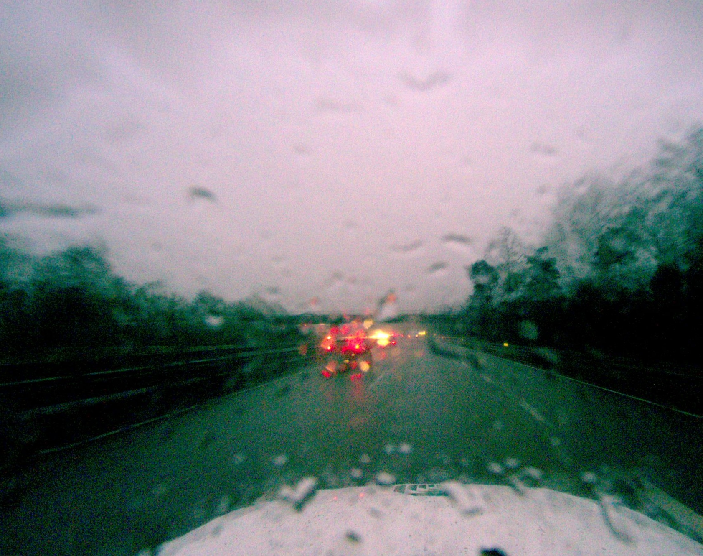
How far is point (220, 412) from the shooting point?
8452 mm

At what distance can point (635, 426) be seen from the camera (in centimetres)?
595

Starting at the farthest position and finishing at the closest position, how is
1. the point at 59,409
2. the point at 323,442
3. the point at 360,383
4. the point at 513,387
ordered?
the point at 360,383
the point at 513,387
the point at 59,409
the point at 323,442

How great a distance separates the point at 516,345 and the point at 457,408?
73.7 ft

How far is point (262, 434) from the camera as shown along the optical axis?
641cm

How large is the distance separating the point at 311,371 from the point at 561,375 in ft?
31.4

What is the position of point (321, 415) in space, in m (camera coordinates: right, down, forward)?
(-0.55, 2.57, 7.64)

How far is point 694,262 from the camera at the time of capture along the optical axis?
27407 millimetres

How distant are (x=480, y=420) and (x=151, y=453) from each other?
16.4 feet

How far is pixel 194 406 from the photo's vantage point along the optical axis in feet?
31.5

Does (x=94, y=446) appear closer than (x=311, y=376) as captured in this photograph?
Yes

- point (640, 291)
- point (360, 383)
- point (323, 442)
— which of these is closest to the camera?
point (323, 442)

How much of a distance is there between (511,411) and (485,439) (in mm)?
1995

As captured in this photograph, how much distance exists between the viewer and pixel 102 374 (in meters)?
9.53

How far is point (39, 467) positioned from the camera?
5367 millimetres

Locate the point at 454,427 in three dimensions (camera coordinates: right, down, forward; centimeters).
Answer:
(169, 242, 630)

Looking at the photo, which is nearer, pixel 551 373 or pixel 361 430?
pixel 361 430

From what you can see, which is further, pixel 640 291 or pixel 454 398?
pixel 640 291

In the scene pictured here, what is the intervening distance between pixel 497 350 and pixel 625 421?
23083mm

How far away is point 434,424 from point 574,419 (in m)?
2.51

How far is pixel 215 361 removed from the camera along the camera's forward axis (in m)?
13.3

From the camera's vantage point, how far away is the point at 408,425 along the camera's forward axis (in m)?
6.63

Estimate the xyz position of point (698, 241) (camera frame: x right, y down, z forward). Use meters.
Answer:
(26.25, -2.95, 27.46)
